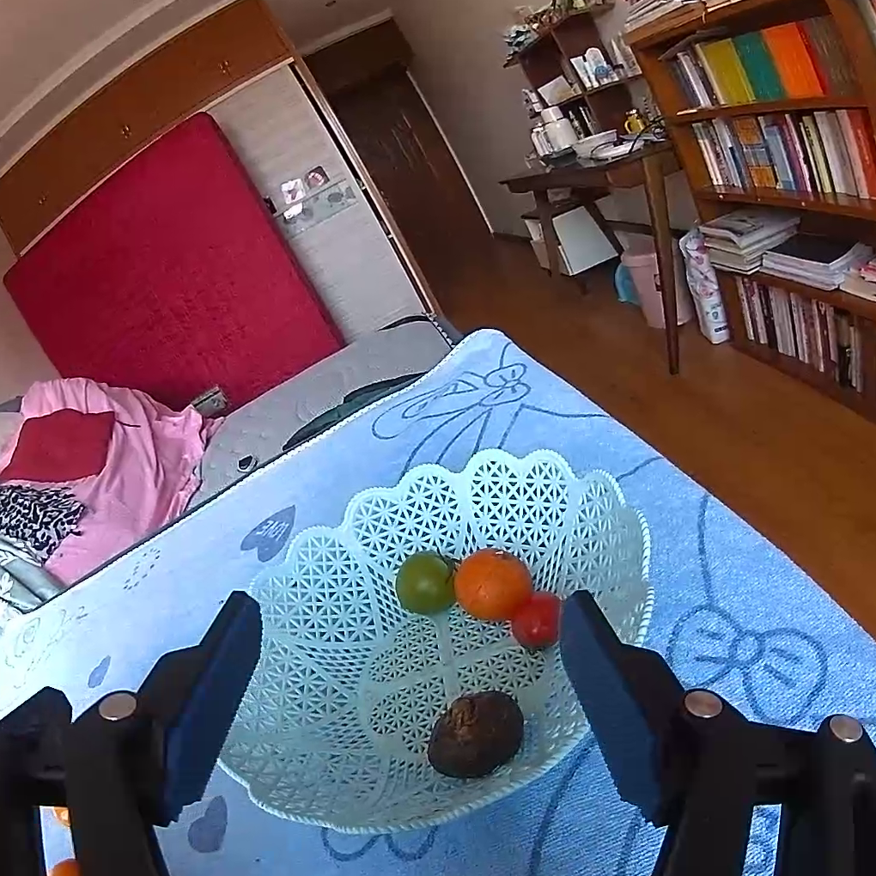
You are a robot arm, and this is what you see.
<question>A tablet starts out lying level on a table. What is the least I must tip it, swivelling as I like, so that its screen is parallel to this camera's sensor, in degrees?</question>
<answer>64°</answer>
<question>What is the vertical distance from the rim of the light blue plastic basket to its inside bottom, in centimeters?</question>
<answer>5 cm</answer>
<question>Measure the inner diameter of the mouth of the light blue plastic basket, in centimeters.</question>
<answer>21 cm</answer>
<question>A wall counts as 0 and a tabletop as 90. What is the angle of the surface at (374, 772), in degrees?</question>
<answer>54°</answer>
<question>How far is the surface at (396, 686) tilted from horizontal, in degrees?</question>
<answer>2°</answer>
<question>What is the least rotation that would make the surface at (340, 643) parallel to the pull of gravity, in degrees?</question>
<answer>53°</answer>
